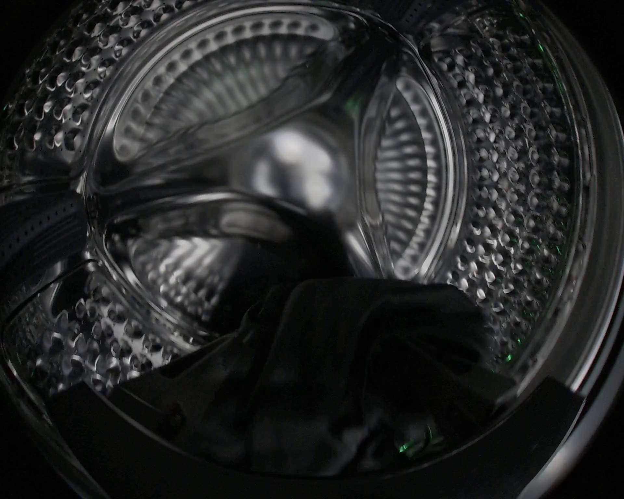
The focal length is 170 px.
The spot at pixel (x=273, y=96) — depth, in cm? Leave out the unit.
10.6
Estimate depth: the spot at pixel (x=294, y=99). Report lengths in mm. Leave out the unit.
105
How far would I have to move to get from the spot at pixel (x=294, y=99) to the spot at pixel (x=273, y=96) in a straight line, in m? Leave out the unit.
0.020
